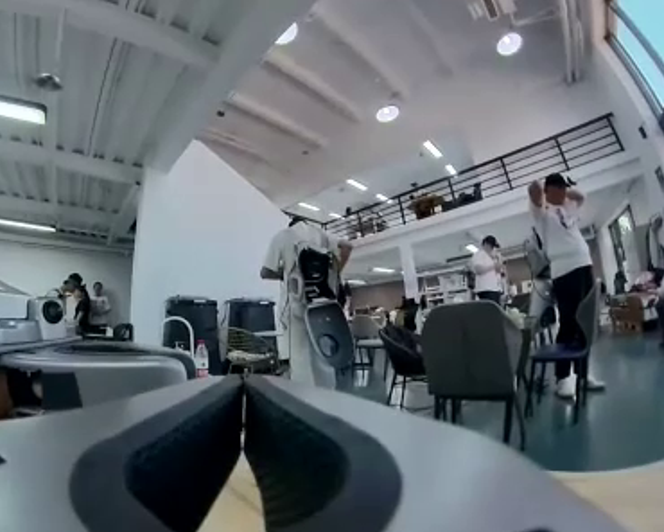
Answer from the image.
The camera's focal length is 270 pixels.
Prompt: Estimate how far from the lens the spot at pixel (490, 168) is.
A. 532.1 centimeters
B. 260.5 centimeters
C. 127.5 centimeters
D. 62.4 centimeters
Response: A.

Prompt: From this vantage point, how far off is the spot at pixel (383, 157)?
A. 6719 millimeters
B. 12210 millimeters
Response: A.

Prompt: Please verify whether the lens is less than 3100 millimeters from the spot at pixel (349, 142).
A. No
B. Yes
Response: A.

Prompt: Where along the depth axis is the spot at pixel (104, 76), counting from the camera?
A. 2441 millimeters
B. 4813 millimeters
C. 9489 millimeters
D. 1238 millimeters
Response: D.

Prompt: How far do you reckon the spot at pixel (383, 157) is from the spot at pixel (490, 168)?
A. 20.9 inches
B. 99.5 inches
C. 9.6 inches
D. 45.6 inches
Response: B.

